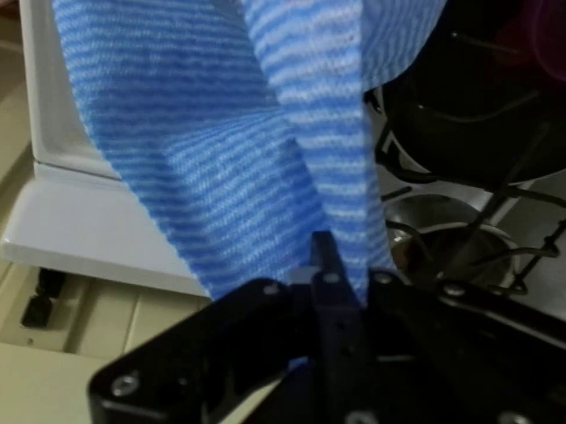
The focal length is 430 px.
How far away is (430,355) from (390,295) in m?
0.031

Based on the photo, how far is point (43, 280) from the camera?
1.668 feet

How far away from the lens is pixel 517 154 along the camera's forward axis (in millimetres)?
393

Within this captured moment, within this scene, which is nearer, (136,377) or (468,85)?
(136,377)

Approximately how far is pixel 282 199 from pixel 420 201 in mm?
360

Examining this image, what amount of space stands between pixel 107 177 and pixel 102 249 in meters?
0.097

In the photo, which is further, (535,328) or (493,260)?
(493,260)

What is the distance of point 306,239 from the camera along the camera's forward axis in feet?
0.563

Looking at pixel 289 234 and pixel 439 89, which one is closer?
pixel 289 234

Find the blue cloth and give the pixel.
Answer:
[223,195]

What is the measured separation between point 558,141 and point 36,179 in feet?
1.801

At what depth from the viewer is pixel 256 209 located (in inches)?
6.83

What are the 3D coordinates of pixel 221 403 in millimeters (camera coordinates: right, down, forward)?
(-15, 45, 101)

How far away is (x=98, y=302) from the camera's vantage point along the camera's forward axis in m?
0.532

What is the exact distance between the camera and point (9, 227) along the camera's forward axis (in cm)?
46.8

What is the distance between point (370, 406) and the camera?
0.073 metres

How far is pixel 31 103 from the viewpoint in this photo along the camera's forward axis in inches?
18.27

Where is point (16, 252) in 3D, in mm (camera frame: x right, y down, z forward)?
(-301, 46, 468)
